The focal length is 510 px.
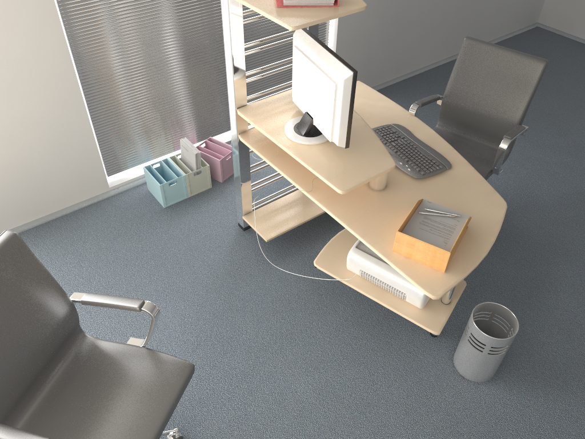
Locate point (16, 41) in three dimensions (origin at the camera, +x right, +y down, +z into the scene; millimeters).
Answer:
(-1421, -917, 2611)

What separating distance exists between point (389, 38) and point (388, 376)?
3023mm

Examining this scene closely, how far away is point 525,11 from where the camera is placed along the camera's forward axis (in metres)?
5.50

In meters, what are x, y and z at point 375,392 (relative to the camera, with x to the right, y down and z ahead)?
(0.40, 0.83, 2.44)

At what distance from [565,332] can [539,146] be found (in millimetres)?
1819

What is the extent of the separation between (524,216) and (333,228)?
4.25 feet

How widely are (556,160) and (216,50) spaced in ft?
8.72

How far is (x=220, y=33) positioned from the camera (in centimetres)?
340

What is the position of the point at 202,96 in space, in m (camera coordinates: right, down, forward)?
(-0.64, -0.87, 3.59)

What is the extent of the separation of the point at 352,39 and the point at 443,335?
99.8 inches

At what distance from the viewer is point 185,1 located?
3125 millimetres

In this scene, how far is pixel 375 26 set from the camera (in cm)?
419

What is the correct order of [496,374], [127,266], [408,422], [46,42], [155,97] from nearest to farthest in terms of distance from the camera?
[408,422] < [496,374] < [46,42] < [127,266] < [155,97]

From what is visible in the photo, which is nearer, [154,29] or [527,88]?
[527,88]

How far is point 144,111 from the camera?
3.38m

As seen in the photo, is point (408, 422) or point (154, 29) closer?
point (408, 422)

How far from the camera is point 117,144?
3.39 metres

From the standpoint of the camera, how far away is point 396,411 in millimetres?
2371

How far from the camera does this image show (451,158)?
8.58 ft

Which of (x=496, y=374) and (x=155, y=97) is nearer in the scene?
(x=496, y=374)

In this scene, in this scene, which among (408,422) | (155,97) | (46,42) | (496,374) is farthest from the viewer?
(155,97)

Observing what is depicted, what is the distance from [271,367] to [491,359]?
105cm

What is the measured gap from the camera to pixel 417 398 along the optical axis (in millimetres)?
2420
